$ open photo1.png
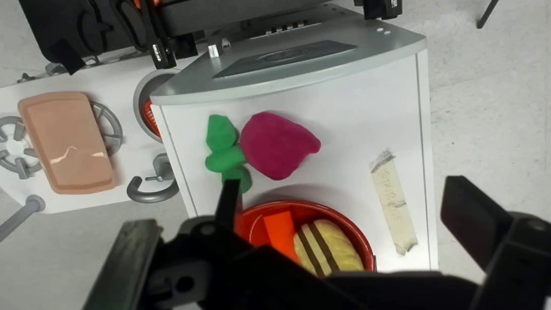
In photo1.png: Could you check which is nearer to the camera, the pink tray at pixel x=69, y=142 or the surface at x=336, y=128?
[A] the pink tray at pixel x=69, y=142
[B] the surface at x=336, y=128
B
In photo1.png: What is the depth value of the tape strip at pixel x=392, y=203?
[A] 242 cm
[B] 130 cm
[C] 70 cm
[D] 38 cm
D
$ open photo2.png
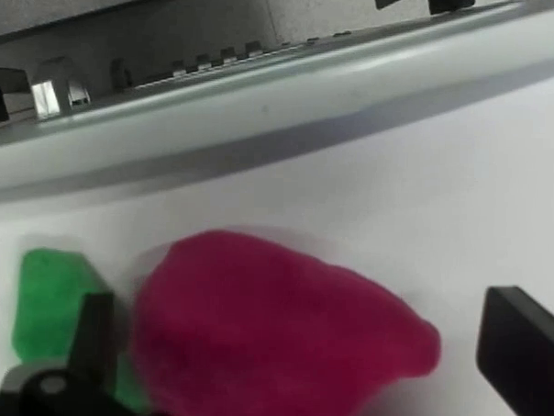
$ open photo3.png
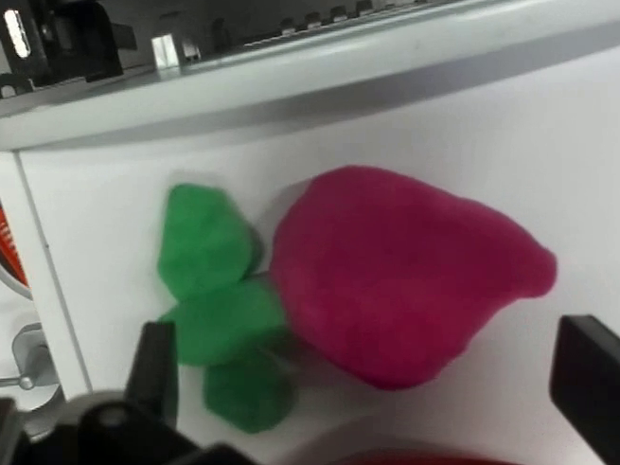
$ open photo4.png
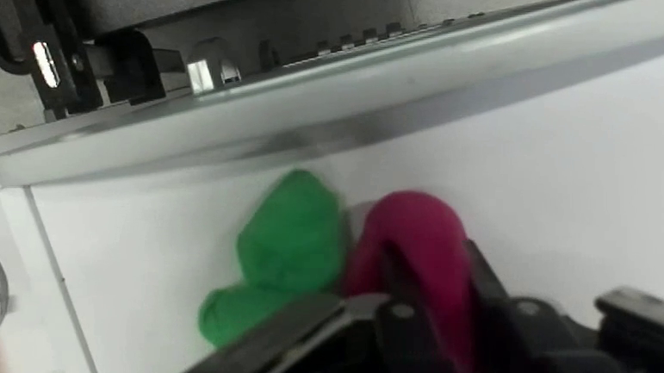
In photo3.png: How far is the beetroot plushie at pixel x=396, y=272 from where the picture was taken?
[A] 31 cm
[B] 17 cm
B
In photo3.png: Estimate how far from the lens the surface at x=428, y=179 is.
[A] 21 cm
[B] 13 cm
A
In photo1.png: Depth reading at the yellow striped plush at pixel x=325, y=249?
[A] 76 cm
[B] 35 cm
B
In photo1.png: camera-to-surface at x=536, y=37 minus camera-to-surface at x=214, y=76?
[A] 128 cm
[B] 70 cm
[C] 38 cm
B
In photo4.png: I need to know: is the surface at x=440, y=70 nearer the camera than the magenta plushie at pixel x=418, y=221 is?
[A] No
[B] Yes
B
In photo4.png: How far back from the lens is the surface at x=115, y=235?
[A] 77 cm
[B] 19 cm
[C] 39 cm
B
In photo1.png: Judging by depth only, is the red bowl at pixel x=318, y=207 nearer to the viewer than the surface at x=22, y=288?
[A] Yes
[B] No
A
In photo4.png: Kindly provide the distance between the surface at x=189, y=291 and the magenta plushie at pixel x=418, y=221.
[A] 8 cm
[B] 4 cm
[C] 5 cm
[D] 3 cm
A
